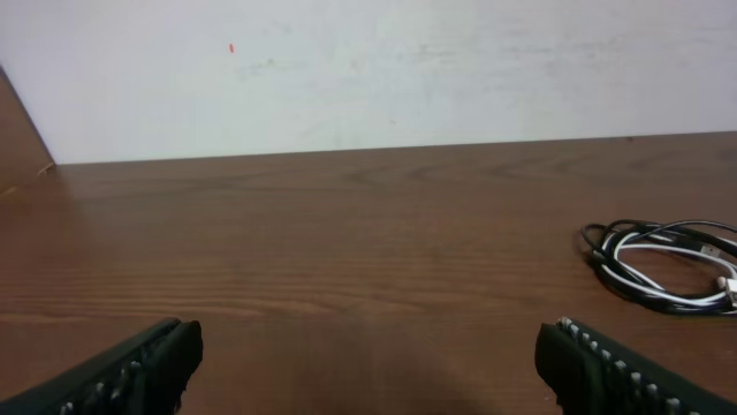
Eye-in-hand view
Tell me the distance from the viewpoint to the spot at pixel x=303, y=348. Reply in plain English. Its depth is about 0.29 m.
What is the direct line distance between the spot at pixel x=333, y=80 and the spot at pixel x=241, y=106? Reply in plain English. Looks like 0.15 m.
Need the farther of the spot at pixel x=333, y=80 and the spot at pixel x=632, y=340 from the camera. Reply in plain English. I'd go with the spot at pixel x=333, y=80.
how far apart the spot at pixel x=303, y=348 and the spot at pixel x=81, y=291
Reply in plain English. The distance is about 0.24 m.
